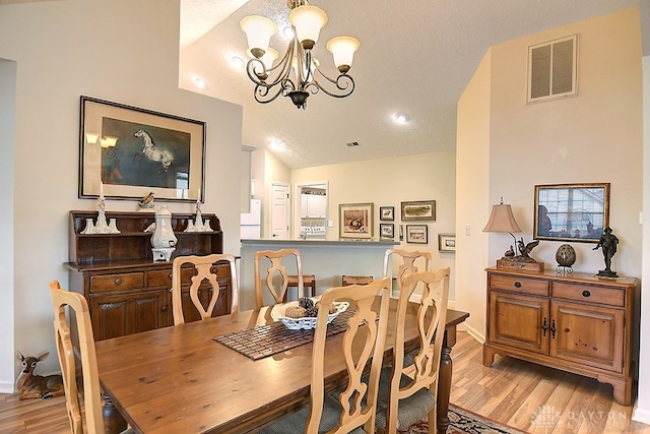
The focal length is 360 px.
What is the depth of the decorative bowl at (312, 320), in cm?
181.1
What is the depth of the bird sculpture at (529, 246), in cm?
326.8
